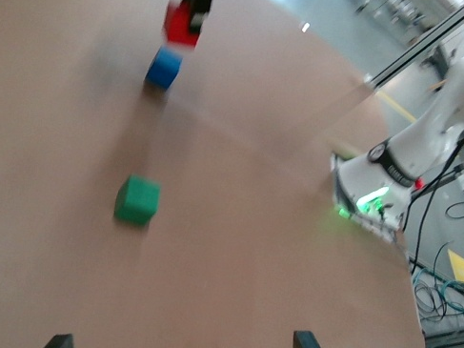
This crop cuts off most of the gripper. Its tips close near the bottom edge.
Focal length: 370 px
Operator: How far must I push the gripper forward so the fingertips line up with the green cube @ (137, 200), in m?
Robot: 0.367m
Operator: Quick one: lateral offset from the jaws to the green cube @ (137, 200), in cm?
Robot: 9.2cm to the left
